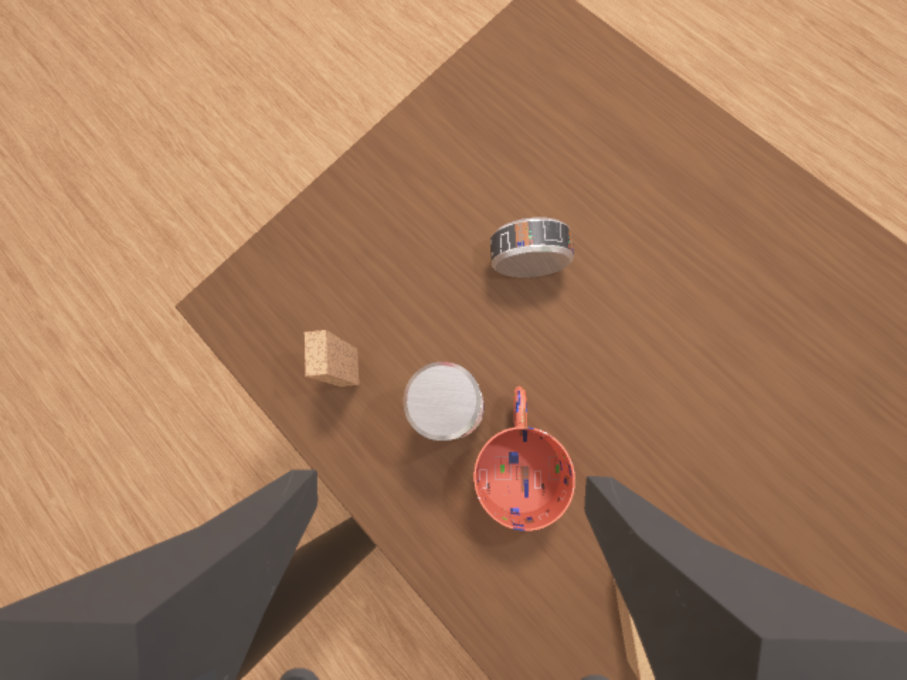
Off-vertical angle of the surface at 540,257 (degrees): 1
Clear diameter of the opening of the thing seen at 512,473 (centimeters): 8.5
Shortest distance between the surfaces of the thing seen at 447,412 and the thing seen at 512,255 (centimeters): 11.8
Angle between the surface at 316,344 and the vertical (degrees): 90
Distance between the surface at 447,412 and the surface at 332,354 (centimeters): 13.1
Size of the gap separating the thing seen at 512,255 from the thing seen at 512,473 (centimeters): 12.6
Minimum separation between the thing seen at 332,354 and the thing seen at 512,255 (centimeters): 17.3
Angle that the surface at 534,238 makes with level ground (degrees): 1
